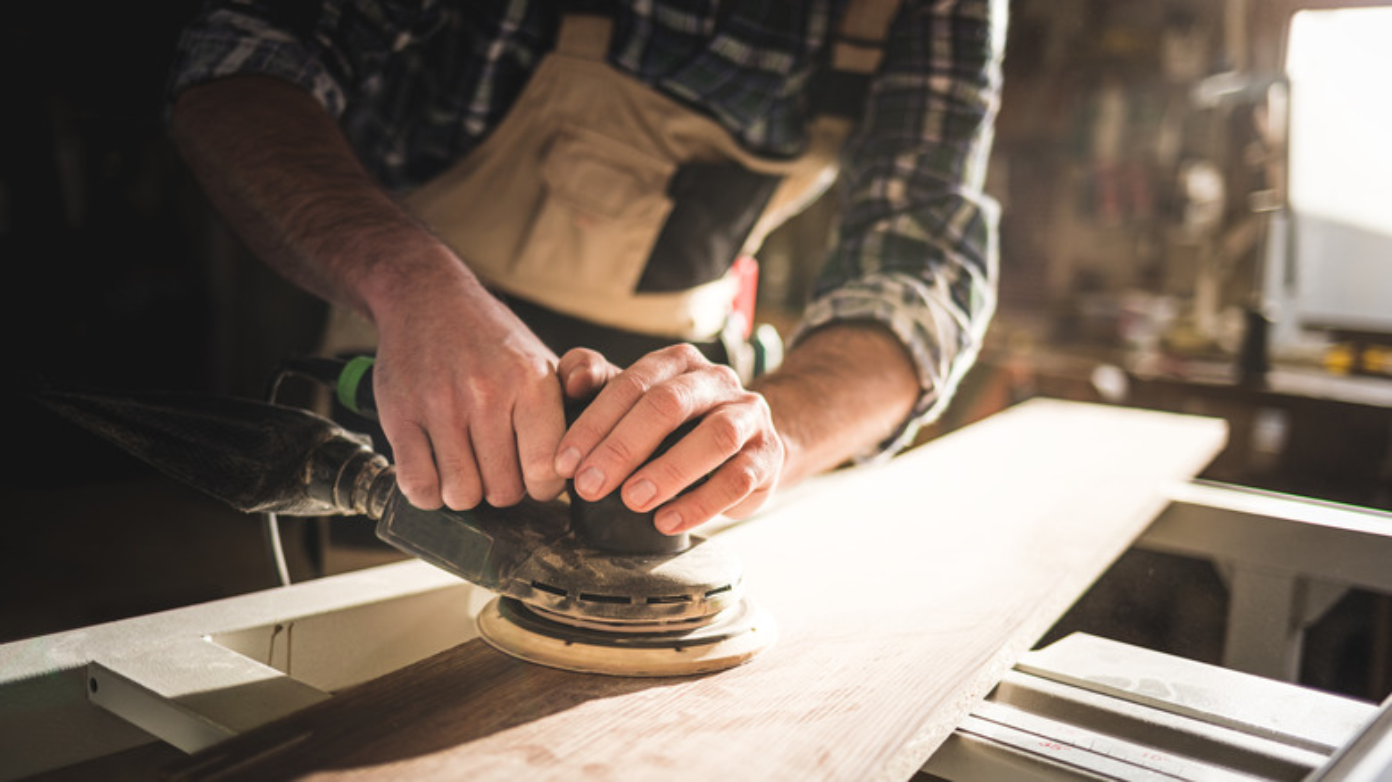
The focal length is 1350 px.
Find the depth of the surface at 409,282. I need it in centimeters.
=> ~72.5 cm.
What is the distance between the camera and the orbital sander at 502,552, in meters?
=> ~0.680 m.
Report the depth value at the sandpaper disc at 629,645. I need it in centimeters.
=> ~67.3 cm.
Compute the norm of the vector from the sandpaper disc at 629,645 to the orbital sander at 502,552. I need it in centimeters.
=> ~7.9 cm.
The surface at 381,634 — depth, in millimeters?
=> ~795 mm.
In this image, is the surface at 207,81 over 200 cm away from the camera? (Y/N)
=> N.
